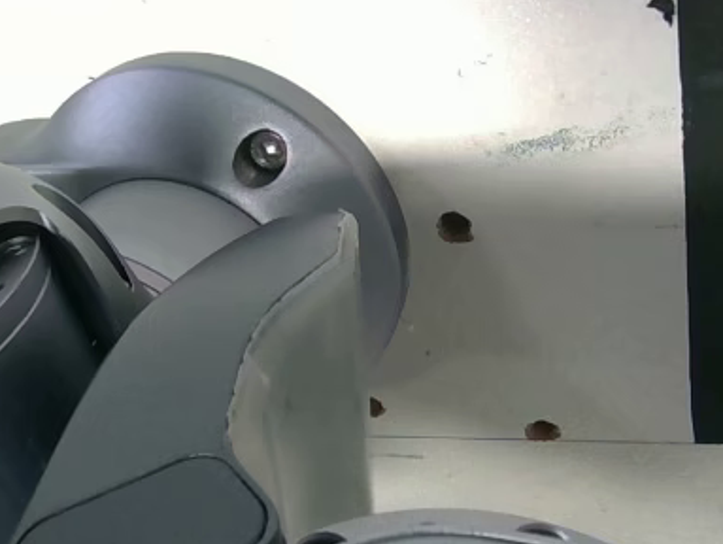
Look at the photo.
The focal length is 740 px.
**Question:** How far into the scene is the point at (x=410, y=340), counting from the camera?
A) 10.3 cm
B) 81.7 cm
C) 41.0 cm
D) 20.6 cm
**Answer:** D

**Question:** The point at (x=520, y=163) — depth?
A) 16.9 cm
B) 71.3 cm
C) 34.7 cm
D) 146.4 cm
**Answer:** A

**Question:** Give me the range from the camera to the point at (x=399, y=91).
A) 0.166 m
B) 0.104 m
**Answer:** A

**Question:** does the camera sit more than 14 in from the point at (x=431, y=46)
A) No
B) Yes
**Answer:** A

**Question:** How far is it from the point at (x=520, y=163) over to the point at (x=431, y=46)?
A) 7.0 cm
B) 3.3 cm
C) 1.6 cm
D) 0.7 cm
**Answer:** B

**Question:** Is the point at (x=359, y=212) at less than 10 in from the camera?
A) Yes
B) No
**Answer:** A

